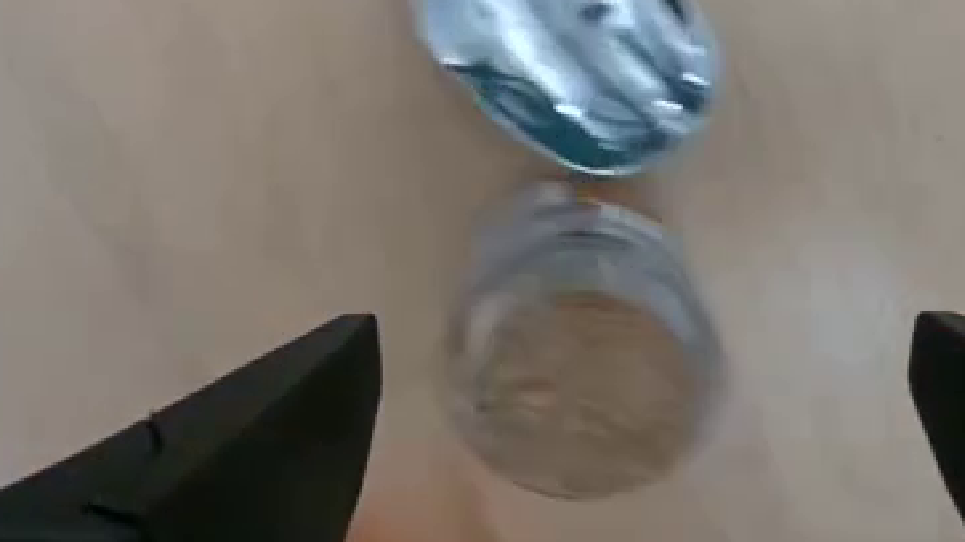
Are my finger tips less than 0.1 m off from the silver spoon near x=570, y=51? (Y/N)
Y
